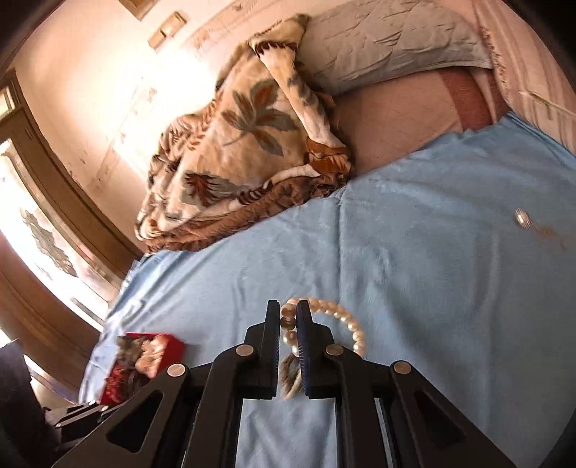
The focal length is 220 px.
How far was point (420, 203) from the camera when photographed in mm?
250

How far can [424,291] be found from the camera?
0.177 meters

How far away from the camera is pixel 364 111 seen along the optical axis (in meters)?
0.328

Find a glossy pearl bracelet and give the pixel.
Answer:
(345, 321)

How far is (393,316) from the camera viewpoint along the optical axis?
0.600 feet

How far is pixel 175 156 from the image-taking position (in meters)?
0.563

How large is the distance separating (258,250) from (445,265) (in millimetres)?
304

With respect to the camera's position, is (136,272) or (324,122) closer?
(324,122)

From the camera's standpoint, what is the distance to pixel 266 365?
2.95 inches

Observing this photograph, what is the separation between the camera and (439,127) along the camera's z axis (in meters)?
0.296

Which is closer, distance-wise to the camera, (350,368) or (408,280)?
(350,368)

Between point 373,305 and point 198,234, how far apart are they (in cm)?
48.6

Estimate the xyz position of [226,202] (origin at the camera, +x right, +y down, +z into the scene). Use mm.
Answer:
(-127, -100, 463)

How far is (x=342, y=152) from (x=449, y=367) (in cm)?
36.9

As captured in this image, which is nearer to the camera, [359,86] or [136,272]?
[359,86]

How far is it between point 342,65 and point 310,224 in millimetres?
286

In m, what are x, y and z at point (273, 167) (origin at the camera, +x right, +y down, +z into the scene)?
(-0.021, -0.157, 0.411)

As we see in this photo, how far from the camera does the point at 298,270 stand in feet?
0.995
